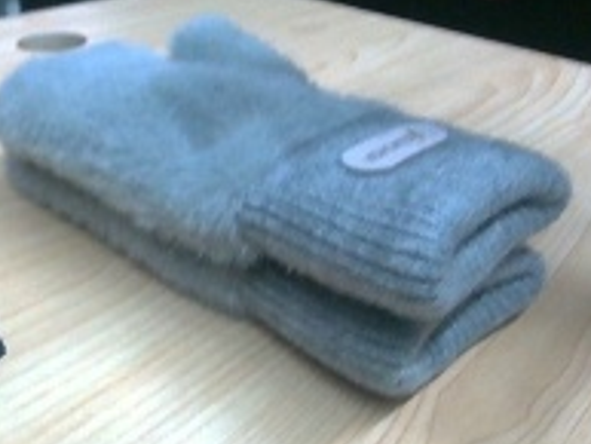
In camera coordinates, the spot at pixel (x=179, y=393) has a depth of 8 inches.
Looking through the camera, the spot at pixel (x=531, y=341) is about 9 inches away.
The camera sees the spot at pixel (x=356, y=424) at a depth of 7 inches.
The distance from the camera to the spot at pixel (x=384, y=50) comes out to 19 inches.
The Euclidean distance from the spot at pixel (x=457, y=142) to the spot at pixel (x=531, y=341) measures 3 inches.
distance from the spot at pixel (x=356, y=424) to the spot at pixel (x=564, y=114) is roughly 11 inches
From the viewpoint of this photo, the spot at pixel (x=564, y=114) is 16 inches away.
